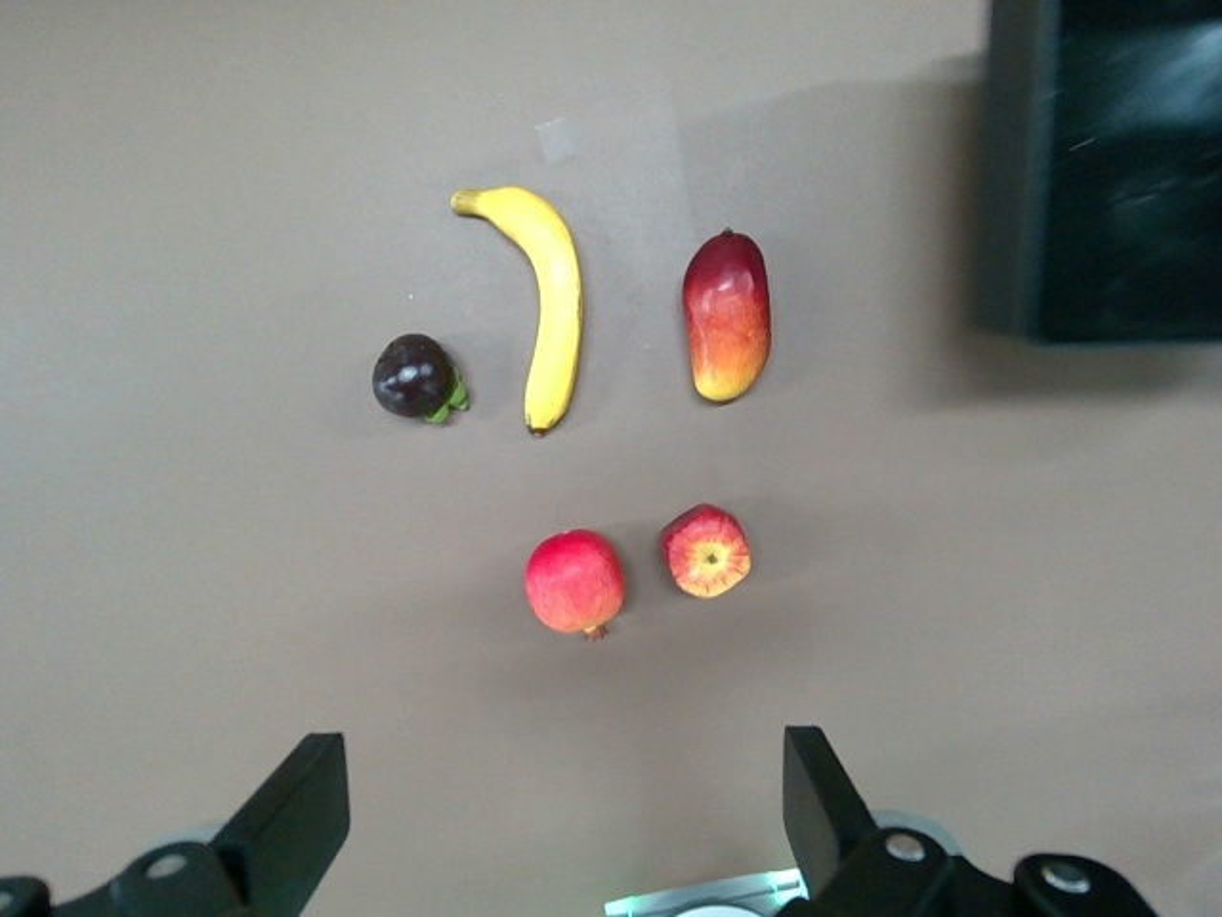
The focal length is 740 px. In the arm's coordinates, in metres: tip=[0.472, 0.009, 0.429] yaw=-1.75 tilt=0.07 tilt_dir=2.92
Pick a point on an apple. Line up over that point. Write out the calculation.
Apple: pixel (707, 549)
Spot straight below the gripper: (606, 460)
Error right in the picture ~ 0.074 m
Error up in the picture ~ -0.057 m
Picture right, in the arm's axes = (cos(yaw), sin(yaw)) = (cos(-1.75), sin(-1.75)) = (-0.178, -0.984)
Picture up, in the arm's axes = (-sin(yaw), cos(yaw)) = (0.984, -0.178)
Move = error right * picture right + error up * picture up = 0.074 * (-0.178, -0.984) + (-0.057) * (0.984, -0.178) = (-0.069, -0.063) m
Target = tip + move = (0.472, 0.009) + (-0.069, -0.063) = (0.403, -0.054) m
Distance to move = sqrt((-0.069)**2 + (-0.063)**2) = 0.093 m
Lined up to begin with (within 0.02 m)? 0.093 >= 0.02, so no
